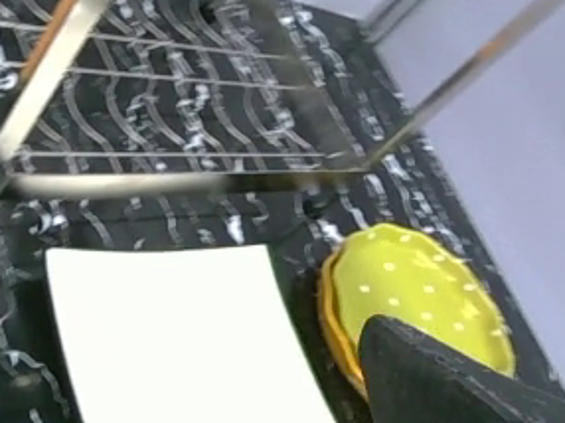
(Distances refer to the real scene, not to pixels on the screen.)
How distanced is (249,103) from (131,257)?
290 millimetres

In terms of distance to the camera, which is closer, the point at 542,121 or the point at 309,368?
the point at 309,368

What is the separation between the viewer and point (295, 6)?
1.000 meters

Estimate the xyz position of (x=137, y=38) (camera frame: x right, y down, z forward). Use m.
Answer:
(-0.142, -0.168, 0.744)

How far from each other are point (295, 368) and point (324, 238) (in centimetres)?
17.7

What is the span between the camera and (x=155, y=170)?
652mm

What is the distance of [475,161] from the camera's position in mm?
987

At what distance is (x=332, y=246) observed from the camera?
2.483ft

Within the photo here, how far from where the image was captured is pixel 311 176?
0.714 meters

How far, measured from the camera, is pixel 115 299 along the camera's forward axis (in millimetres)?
531

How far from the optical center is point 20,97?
0.401 m

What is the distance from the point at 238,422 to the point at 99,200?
200 millimetres

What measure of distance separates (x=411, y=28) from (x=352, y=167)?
1.315 feet

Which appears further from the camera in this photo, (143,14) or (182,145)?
(143,14)

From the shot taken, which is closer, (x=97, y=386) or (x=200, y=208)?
(x=97, y=386)

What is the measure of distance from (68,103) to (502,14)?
1.891 ft

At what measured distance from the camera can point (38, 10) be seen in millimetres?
676

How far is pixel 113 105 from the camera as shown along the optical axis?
0.668 metres

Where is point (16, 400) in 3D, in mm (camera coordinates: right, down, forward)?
(-164, 117, 455)

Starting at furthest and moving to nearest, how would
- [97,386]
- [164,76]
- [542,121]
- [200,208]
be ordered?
[542,121] > [164,76] > [200,208] > [97,386]

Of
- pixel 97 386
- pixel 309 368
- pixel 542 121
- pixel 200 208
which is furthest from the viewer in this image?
pixel 542 121

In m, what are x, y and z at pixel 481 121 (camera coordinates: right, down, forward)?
(0.234, -0.108, 0.984)

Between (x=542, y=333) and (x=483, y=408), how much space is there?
865mm
